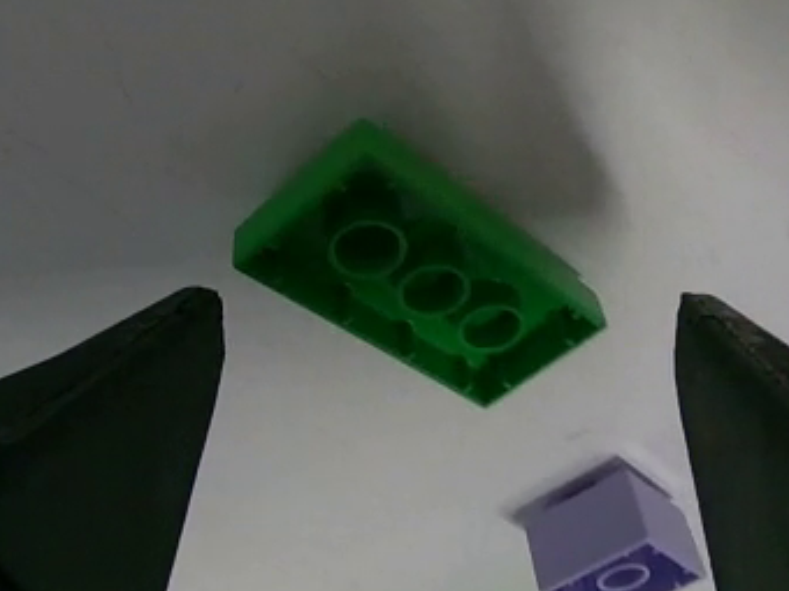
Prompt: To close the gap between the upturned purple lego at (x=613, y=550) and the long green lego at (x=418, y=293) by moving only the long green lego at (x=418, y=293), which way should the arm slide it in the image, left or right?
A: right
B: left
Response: A: right

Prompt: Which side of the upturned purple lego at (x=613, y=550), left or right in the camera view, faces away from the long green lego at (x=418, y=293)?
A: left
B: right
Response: B: right

